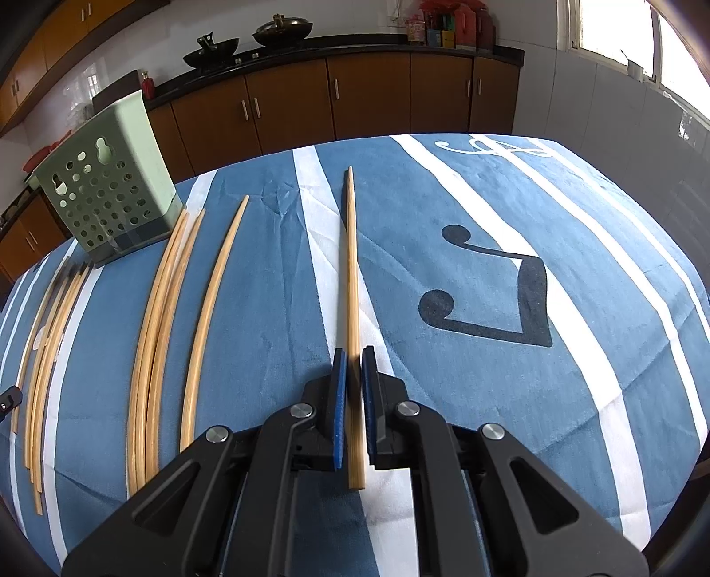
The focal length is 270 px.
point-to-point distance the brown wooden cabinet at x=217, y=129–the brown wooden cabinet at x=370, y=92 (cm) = 77.3
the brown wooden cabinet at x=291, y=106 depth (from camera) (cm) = 107.2
